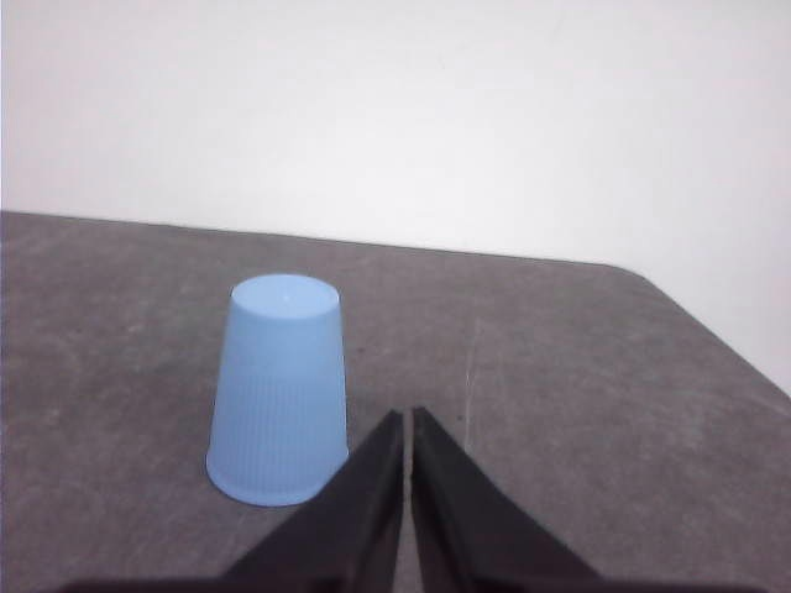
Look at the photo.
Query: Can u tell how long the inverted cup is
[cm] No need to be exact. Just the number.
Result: 13
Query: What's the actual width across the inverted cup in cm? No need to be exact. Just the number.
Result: 7
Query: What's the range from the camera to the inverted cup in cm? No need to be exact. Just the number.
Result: 29
